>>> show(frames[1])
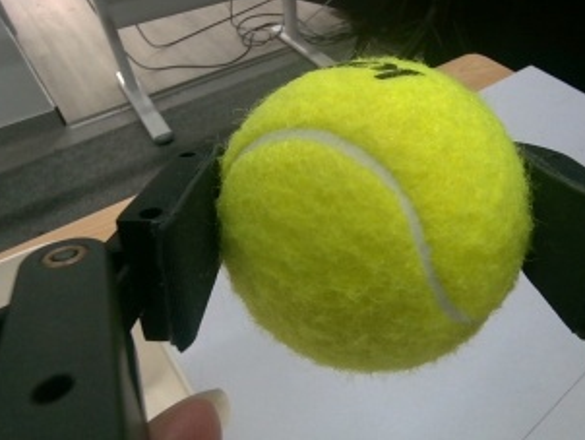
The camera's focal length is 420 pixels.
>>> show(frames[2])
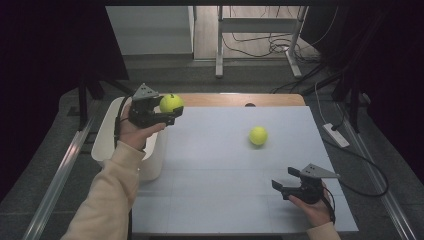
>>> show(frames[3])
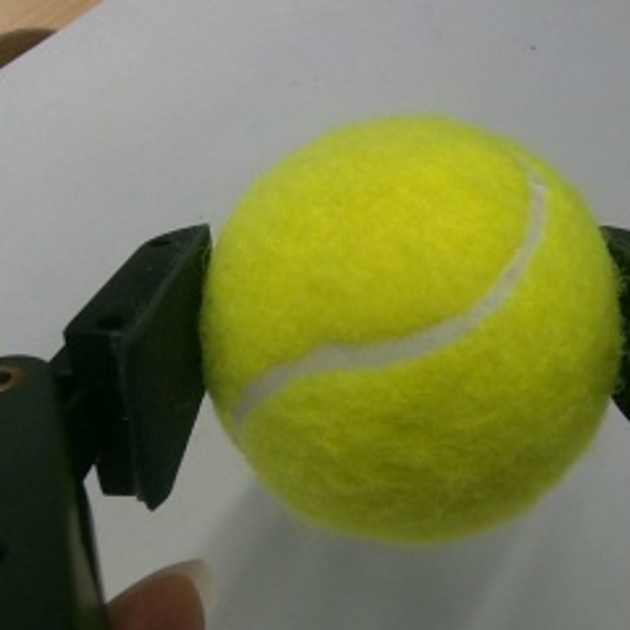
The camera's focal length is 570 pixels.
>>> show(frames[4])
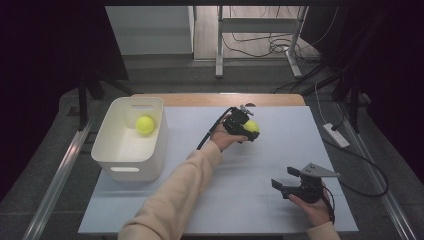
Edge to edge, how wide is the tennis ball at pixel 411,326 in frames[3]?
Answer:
6.7 centimeters.
